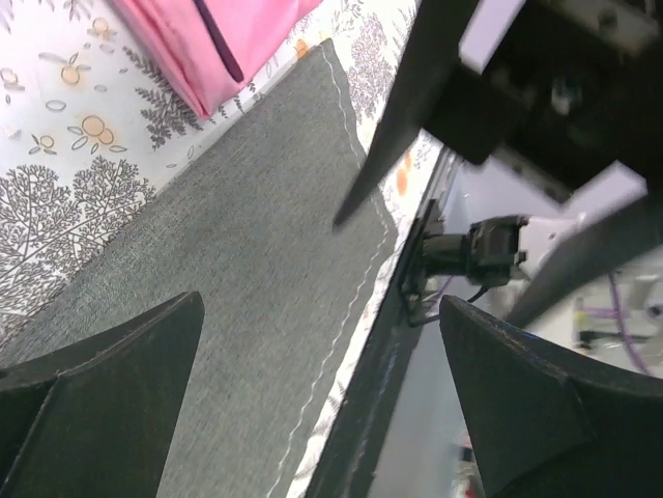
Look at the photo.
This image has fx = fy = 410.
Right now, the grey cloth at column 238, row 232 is 6.0 inches from the gripper tips.
